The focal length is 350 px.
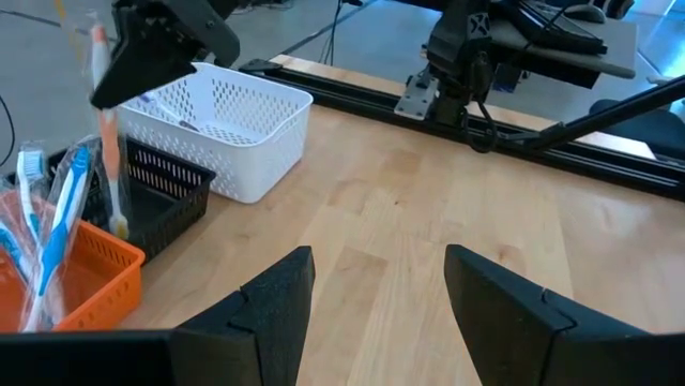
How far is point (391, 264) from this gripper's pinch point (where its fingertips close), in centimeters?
25.0

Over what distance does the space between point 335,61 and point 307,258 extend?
3252mm

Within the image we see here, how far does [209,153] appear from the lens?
35.1cm

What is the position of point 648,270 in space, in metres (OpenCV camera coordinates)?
(0.338, 0.083, 0.382)

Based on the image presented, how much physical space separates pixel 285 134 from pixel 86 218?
22.4 cm

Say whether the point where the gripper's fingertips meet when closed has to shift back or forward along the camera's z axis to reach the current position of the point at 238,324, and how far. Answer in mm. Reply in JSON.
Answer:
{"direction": "back", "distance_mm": 49}

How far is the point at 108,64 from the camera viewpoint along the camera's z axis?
262 millimetres

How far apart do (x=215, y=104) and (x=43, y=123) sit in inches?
82.74

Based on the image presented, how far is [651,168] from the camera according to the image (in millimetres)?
526

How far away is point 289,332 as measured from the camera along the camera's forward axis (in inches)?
3.08

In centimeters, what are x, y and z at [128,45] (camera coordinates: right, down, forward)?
(-15.7, -10.9, 24.9)

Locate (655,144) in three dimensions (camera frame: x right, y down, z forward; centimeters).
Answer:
(118.7, -20.0, 131.2)

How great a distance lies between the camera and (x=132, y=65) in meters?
0.26

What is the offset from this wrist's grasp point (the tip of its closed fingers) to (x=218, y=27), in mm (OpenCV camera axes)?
(-92, -129, 114)

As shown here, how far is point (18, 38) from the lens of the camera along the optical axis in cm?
276.2

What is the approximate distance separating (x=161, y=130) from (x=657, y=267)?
22.25 inches

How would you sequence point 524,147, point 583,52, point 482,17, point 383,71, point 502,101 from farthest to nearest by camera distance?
point 383,71 → point 502,101 → point 583,52 → point 524,147 → point 482,17

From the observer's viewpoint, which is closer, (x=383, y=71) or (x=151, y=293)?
(x=151, y=293)

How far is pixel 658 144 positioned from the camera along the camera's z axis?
131.3cm

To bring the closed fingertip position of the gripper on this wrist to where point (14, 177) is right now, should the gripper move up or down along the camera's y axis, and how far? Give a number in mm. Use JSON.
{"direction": "up", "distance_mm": 36}

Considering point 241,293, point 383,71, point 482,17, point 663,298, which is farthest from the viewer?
point 383,71

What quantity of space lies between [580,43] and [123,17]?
2.941 feet

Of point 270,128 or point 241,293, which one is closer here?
point 241,293

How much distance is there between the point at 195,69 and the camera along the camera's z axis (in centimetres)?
27.4

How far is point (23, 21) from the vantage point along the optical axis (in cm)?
300.5

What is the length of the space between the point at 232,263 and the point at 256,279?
0.888 feet

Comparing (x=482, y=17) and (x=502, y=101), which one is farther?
(x=502, y=101)
